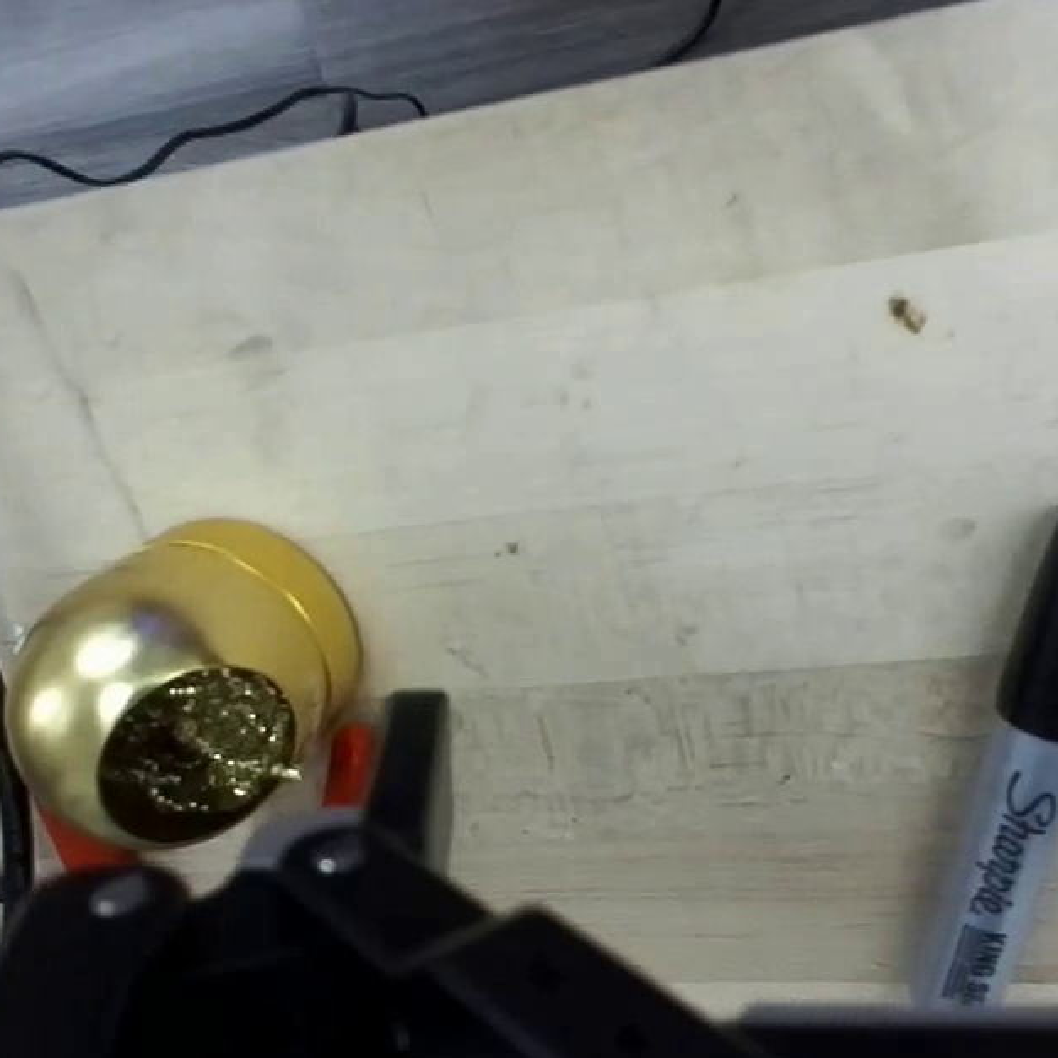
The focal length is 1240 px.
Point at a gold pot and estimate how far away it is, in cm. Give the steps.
Position in the image: (183, 685)
Endpoints: (28, 783), (340, 593)
Span in the image = sqrt((340 - 28)^2 + (783 - 593)^2) = 365 px
True span ≈ 8.3 cm
Distance = focal length * true span / span in the image = 1240 * 8.3 / 365 = 28.2 cm
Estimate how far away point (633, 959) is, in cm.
34.0
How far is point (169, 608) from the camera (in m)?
0.270
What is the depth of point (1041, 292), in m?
0.248
